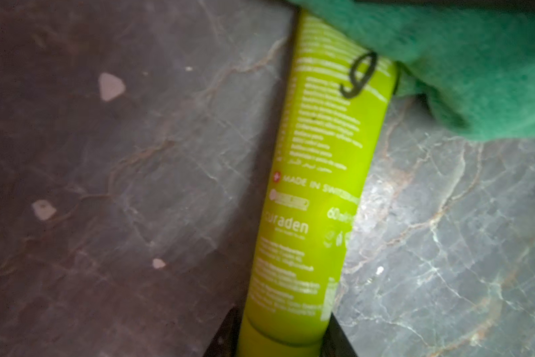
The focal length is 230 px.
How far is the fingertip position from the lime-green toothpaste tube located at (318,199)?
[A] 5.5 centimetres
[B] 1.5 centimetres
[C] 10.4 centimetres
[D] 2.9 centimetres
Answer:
A
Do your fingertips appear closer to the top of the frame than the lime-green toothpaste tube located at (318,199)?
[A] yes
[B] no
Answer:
B
